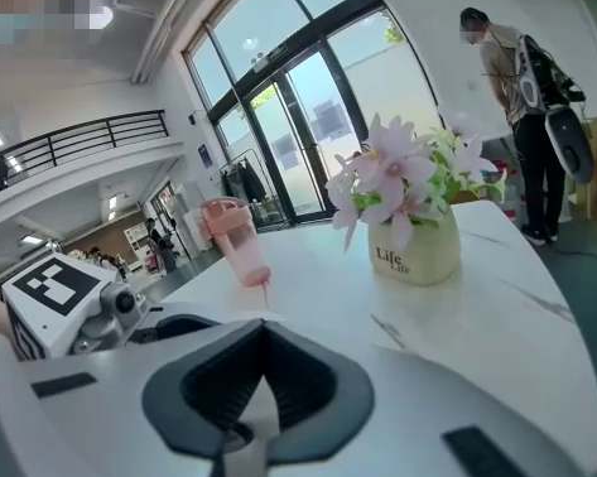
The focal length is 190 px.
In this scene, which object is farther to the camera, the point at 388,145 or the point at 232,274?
the point at 232,274

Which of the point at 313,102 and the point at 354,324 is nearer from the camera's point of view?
the point at 354,324

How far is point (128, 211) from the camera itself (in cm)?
451.2

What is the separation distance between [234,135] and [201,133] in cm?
65.7

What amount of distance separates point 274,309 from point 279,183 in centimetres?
297.0

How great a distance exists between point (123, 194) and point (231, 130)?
3446 mm

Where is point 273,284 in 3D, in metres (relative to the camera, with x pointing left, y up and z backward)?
(0.044, -0.082, -0.333)

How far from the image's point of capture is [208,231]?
0.978ft

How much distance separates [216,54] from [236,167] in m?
2.111

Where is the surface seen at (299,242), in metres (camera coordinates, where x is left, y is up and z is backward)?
(-0.003, -0.011, -0.471)

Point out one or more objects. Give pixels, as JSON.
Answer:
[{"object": "person", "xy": [524, 97]}]

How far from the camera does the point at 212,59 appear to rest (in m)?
2.348

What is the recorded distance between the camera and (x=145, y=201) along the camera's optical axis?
4876mm

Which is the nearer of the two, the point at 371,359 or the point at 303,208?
the point at 371,359

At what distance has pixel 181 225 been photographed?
3987mm

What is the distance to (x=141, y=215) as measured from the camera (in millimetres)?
4883

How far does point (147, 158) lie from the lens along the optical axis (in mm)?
2827

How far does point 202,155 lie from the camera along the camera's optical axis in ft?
10.610
